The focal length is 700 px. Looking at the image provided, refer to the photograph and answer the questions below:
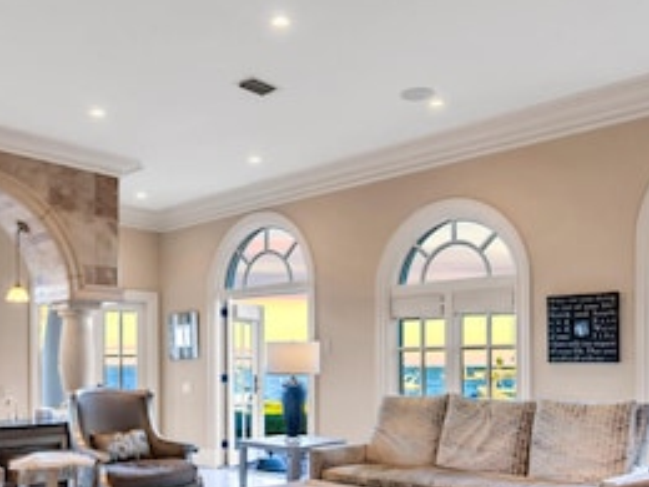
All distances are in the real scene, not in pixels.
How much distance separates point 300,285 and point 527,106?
288 cm

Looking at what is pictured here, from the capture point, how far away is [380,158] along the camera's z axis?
6559 mm

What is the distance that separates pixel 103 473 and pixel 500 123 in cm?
398

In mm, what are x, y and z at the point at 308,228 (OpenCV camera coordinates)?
(-180, -106, 7193)

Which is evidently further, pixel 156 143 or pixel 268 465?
pixel 268 465

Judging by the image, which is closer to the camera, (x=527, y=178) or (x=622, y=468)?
(x=622, y=468)

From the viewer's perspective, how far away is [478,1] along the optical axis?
157 inches

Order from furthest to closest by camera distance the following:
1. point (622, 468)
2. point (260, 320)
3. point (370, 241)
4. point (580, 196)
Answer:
point (260, 320) → point (370, 241) → point (580, 196) → point (622, 468)

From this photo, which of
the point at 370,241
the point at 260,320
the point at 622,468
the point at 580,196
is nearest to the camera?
the point at 622,468

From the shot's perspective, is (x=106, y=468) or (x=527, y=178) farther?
(x=527, y=178)

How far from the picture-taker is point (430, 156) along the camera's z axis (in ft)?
20.5

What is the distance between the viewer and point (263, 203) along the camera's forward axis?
765 cm

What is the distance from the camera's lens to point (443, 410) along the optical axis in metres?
5.21

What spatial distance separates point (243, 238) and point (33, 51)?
12.3ft

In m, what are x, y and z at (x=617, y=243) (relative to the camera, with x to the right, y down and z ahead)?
(2.07, 0.04, 5.08)

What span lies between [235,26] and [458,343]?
322 cm

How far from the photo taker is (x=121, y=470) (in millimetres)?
4522

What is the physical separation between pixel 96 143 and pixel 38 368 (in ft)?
9.13

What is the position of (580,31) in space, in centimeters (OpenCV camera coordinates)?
(147, -118, 432)

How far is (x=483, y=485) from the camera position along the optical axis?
13.9 feet

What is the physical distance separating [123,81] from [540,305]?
3.46m

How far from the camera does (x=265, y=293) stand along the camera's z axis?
7618 millimetres

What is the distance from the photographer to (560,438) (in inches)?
178
